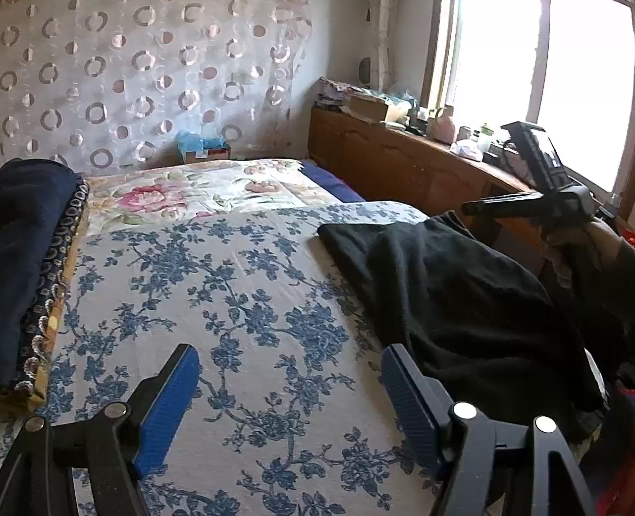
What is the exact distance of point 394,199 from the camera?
1702mm

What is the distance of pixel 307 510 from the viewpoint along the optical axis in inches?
4.83

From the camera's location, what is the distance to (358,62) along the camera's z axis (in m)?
2.041

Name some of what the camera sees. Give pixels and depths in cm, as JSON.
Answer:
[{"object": "pink-flowered quilt", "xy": [198, 187], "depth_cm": 111.8}]

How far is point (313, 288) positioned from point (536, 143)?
0.880 ft

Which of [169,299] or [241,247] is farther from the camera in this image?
[241,247]

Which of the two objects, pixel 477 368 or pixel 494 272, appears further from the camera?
pixel 494 272

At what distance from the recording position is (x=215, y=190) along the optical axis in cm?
112.0

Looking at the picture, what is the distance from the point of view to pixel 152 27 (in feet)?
4.004

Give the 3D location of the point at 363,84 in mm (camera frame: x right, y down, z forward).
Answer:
(372, -1308, 2025)

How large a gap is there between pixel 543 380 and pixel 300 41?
2.254 m

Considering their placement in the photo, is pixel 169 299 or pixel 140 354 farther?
pixel 169 299

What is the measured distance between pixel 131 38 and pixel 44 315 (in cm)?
190.9

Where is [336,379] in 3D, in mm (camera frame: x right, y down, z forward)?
(15, 85, 204)

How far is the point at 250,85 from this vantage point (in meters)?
1.772

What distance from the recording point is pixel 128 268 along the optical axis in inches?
10.24

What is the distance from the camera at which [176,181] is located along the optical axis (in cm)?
114.4

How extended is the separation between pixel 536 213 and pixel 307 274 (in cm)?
24.3
